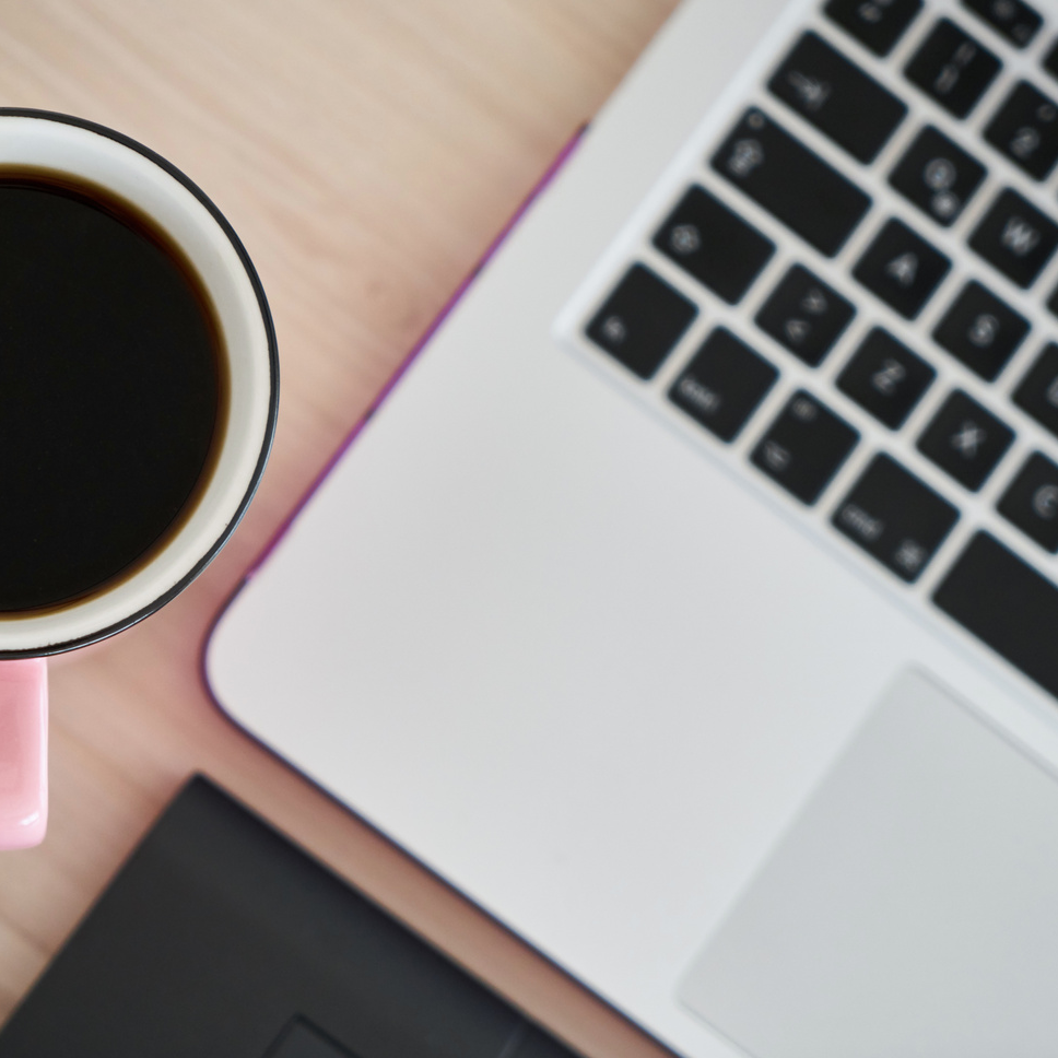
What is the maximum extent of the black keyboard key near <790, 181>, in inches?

Approximately 1.2 inches.

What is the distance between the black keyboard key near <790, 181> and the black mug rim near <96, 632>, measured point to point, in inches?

Approximately 6.4 inches.

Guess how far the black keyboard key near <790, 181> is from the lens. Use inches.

Approximately 10.6 inches.

